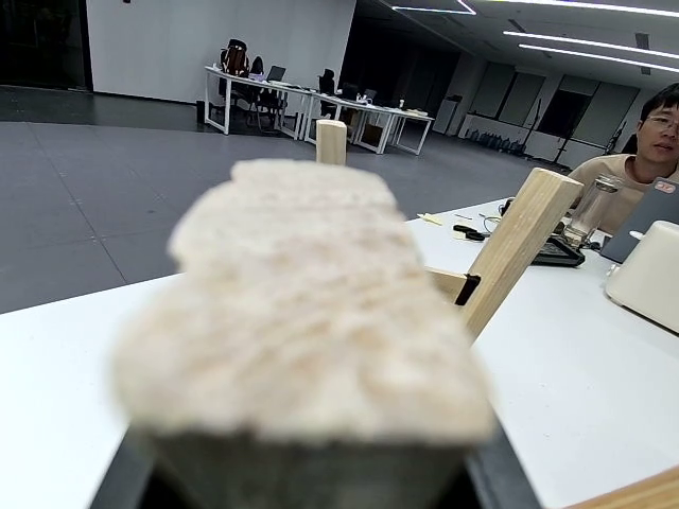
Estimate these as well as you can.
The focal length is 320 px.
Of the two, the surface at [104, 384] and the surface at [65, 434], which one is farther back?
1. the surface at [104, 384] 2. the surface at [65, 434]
1
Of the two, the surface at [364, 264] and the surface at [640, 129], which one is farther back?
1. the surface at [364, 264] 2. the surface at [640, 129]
2
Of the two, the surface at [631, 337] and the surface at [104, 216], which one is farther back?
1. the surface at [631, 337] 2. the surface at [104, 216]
2
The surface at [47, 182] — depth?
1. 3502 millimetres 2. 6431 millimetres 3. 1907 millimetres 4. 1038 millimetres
3
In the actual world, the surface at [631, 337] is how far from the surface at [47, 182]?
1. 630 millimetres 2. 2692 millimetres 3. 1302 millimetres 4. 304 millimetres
2
